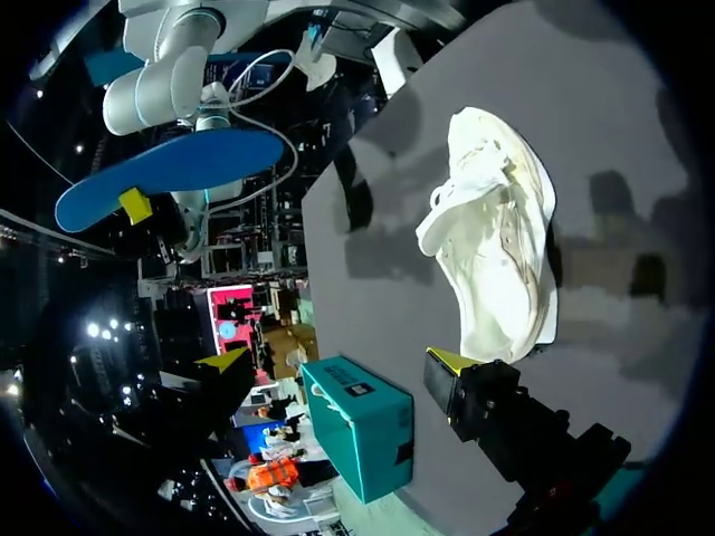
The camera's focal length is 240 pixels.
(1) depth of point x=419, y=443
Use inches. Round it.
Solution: Roughly 16 in.
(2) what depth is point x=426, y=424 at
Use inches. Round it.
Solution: 15 in, roughly.
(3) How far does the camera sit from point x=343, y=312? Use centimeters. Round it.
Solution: That's 70 cm.
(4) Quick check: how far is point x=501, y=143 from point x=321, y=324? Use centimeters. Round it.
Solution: That's roughly 84 cm.
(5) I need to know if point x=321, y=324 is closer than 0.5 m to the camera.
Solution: no
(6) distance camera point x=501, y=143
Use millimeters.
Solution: About 181 mm.
